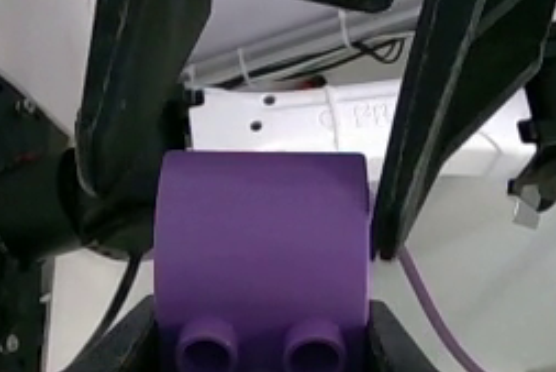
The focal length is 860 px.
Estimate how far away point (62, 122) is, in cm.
64.5
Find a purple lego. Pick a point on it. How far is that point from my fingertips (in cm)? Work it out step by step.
Where the fingertips would meet: at (266, 312), depth ≈ 14.9 cm
Purple lego: at (260, 315), depth ≈ 12.2 cm
Ahead = object depth − fingertip depth = 12.2 − 14.9 = -2.7 cm
Right of the fingertips ≈ 0.0 cm
Down from the fingertips ≈ -0.3 cm
Total distance = √(ahead² + right² + down²) = √((-2.7)² + 0.0² + (-0.3)²) = 2.7 cm
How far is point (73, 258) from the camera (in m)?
0.634
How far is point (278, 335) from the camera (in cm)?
12.3
